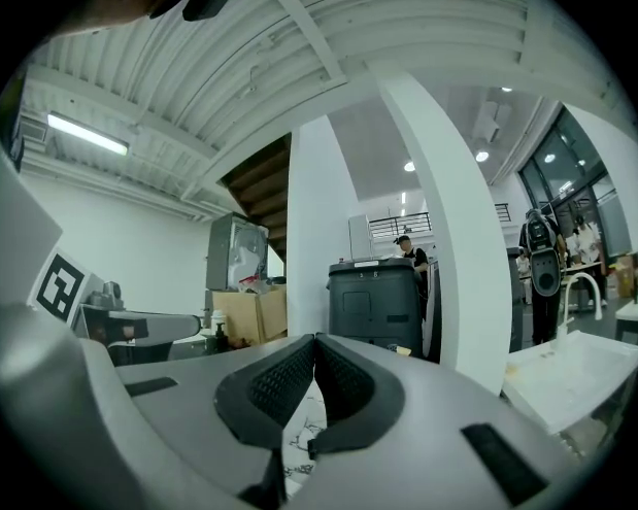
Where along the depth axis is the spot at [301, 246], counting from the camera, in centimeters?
101.5 cm
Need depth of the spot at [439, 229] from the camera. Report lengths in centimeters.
52.4 cm
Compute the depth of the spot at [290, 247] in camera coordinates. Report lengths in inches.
39.4 in
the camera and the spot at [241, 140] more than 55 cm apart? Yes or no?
Yes
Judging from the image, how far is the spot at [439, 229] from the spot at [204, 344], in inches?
52.3 in
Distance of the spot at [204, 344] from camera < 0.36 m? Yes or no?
No
